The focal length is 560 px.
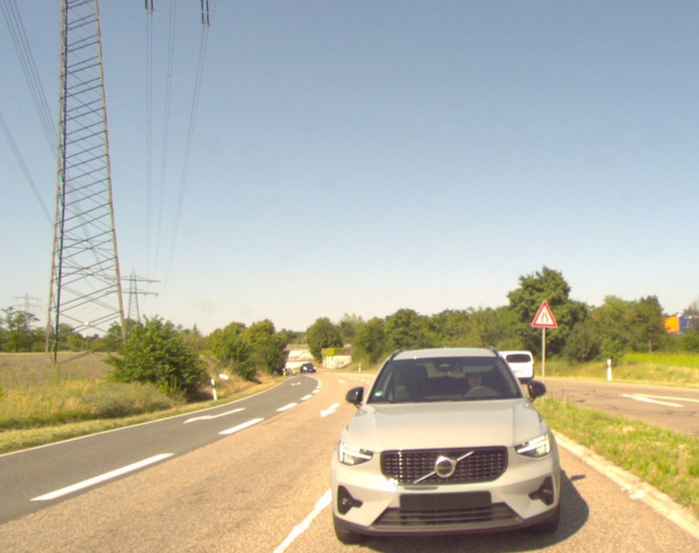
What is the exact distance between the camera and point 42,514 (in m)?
7.20

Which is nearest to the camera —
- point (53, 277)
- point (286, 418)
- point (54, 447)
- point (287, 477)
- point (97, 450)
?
point (287, 477)

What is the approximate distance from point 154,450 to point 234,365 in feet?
131

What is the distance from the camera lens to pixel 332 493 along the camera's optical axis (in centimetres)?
407

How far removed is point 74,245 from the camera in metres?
61.3

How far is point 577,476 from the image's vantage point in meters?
6.64

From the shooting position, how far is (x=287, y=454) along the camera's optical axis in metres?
10.2

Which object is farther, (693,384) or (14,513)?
(693,384)

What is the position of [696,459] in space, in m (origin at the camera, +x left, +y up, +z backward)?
(-4.39, -2.26, -6.03)

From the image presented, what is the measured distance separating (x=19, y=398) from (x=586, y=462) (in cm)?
1966

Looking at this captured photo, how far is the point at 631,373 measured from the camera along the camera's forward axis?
29095 mm

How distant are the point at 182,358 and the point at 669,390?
22465mm

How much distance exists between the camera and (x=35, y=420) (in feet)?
55.5

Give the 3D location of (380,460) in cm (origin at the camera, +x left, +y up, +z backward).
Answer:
(-24, -132, -393)

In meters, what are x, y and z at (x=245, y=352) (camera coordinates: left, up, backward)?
(8.59, -7.00, -53.18)

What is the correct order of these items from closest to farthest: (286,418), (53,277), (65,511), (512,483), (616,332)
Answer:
(512,483) → (65,511) → (286,418) → (616,332) → (53,277)

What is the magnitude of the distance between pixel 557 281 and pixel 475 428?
1711 inches

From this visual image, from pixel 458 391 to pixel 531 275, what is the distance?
4171 cm

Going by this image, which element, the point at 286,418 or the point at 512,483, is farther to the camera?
the point at 286,418

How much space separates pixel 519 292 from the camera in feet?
149

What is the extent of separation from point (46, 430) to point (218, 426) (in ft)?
14.7

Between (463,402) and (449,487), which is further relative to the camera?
(463,402)

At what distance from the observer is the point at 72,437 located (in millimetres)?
14550
